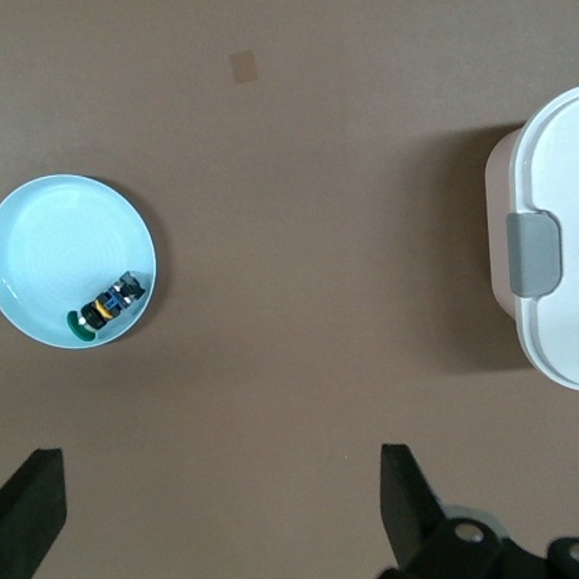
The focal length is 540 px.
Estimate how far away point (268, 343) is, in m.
0.582
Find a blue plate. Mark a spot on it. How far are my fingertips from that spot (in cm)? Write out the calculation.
Where the fingertips would meet: pixel (226, 455), depth ≈ 16.4 cm
Blue plate: pixel (64, 236), depth ≈ 57.2 cm
Forward = object depth - fingertip depth = 57.2 - 16.4 = 40.8 cm
Right of the fingertips ≈ -19.9 cm
Down from the fingertips ≈ -8.0 cm
Distance = sqrt(forward^2 + right^2 + down^2) = sqrt(40.8^2 + (-19.9)^2 + (-8.0)^2) = 46.1 cm
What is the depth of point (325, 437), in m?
0.595
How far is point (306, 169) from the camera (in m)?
0.551
